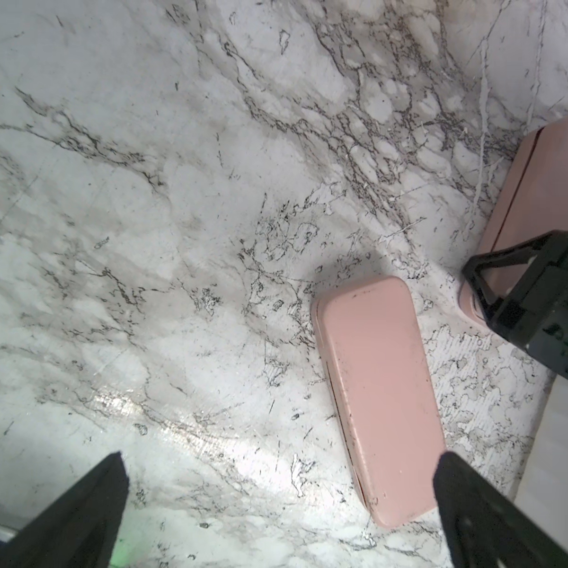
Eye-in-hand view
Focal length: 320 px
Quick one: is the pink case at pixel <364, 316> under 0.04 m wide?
No
